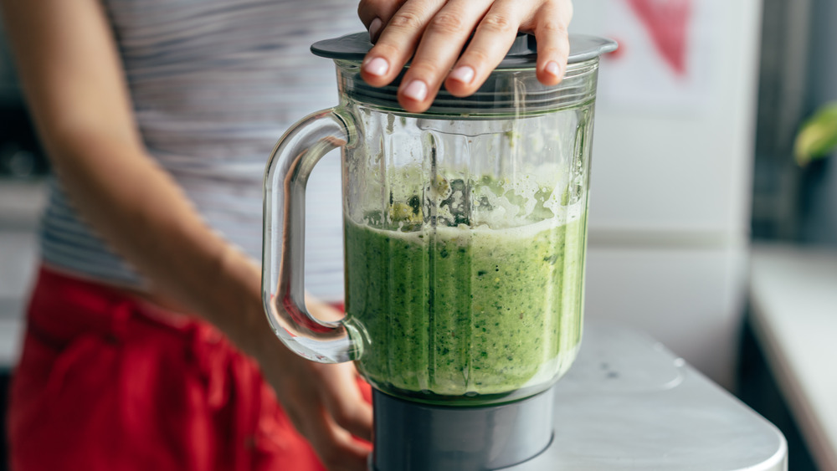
Q: Tell me the distance between the camera and the blended liquid. (Unit: inches) Leave out the unit.
A: 25.0
Q: What distance separates the black blender lid seen at column 512, row 58 from the camera in inches? Leave out the unit.
A: 23.9
Q: Give me the depth of the blender jar handle. (Unit: inches) Leave out the unit.
A: 26.3
Q: Work out whether the surface at column 539, row 120 or the surface at column 681, row 403 is the more distant one.
A: surface at column 681, row 403
Q: what depth is the surface at column 320, row 332 at
(Unit: inches) Leave out the unit.
A: 26.8
Q: How far off is the blended liquid seen at column 465, row 306 from the blender jar handle seen at column 292, row 239 in inches? Leave out the unit.
A: 4.3
